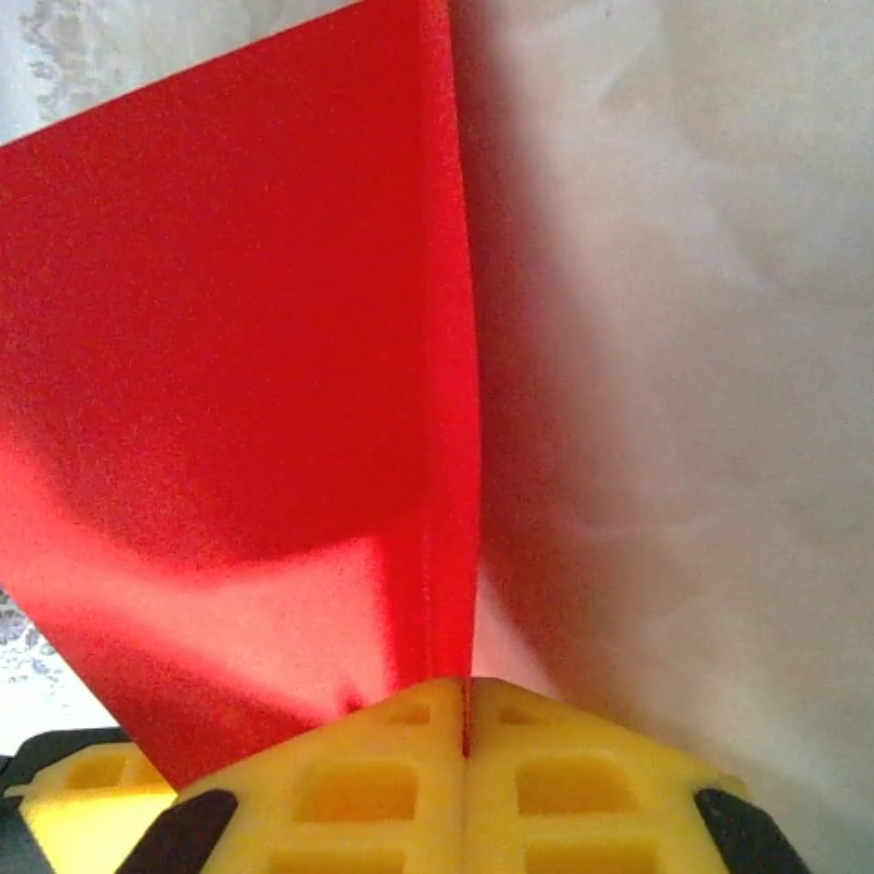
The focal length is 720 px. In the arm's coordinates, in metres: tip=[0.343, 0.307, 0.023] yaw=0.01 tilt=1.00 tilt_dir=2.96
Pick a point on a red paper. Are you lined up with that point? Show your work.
Red paper: at (177, 337)
Spot straight below the gripper: (530, 686)
Error right in the picture ≈ -0.042 m
Error up in the picture ≈ 0.045 m
Picture right, in the arm's axes = (cos(yaw), sin(yaw)) = (cos(0.01), sin(0.01)) = (1.000, 0.010)
Picture up, in the arm's axes = (-sin(yaw), cos(yaw)) = (-0.010, 1.000)
Move = error right × picture right + error up × picture up = -0.042 × (1.000, 0.010) + 0.045 × (-0.010, 1.000) = (-0.042, 0.045) m
Goal = tip + move = (0.343, 0.307) + (-0.042, 0.045) = (0.301, 0.352) m
Distance to move = √((-0.042)² + 0.045²) = 0.062 m
Lined up (within 0.02 m)? 0.062 ≥ 0.02, so no
